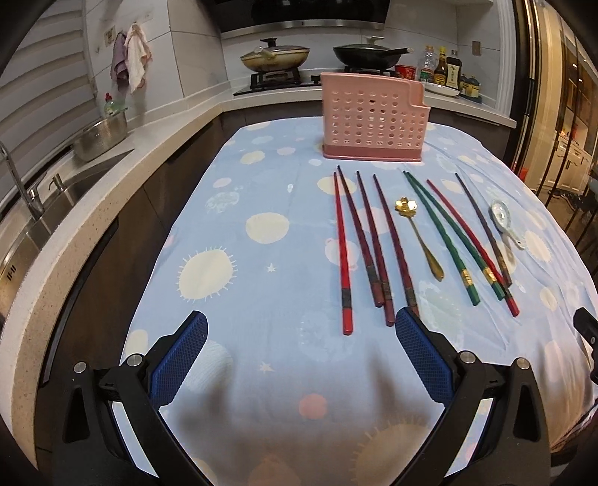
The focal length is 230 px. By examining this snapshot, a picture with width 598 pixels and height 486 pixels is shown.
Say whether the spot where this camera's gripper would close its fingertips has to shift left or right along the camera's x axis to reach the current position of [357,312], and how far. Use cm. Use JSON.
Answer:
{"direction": "right", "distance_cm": 4.8}

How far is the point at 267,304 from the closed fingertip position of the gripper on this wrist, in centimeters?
6.8

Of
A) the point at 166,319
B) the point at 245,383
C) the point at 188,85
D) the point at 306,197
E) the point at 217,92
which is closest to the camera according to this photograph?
the point at 245,383

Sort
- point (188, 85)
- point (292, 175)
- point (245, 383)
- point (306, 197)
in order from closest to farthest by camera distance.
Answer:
point (245, 383) < point (306, 197) < point (292, 175) < point (188, 85)

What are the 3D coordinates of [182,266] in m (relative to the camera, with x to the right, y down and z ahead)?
(-0.127, 0.026, 0.226)

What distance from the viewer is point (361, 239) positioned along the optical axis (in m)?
0.233

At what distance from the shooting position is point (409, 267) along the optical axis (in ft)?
0.672

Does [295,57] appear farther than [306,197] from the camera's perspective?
Yes

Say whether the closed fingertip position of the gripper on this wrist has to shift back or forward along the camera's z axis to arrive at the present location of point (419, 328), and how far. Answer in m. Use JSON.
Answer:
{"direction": "back", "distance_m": 0.042}

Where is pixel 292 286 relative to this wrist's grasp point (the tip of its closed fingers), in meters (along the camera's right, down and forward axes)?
(-0.006, 0.004, 0.070)

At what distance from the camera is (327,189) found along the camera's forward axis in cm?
30.4

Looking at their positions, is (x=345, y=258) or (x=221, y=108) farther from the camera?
(x=221, y=108)

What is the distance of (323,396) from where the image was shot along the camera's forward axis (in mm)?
133

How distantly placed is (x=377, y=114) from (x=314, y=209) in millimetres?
195

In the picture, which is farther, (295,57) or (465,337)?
(295,57)

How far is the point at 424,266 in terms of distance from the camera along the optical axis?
0.203 m

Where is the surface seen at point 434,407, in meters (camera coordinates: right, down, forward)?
(0.097, 0.118, 0.112)

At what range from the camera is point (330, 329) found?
170 millimetres

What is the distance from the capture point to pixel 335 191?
296 mm

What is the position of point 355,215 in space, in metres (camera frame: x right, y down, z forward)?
(0.065, -0.031, 0.260)

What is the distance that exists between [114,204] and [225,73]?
1.198 m

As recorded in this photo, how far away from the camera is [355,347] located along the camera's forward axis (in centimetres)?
15.7

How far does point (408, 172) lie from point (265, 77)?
3.010 feet

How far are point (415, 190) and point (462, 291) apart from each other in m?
0.166

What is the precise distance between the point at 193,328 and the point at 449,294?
206 millimetres

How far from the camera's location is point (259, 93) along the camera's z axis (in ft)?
2.325

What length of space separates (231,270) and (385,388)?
0.171m
